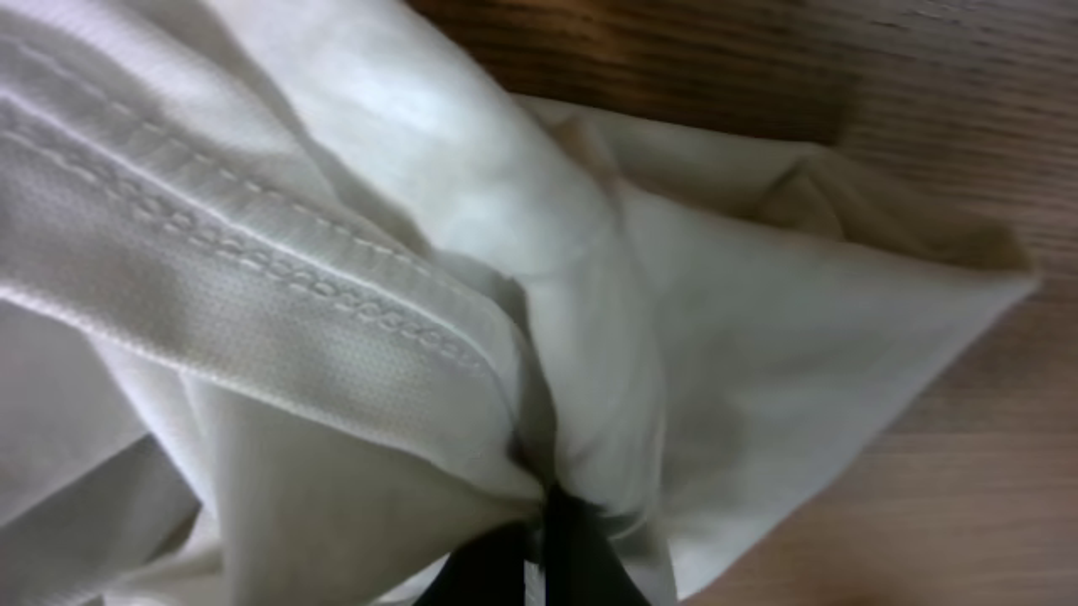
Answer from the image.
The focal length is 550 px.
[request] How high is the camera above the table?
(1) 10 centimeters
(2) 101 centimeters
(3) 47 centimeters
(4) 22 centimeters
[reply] 1
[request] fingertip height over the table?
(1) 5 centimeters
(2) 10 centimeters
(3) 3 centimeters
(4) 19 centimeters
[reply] 1
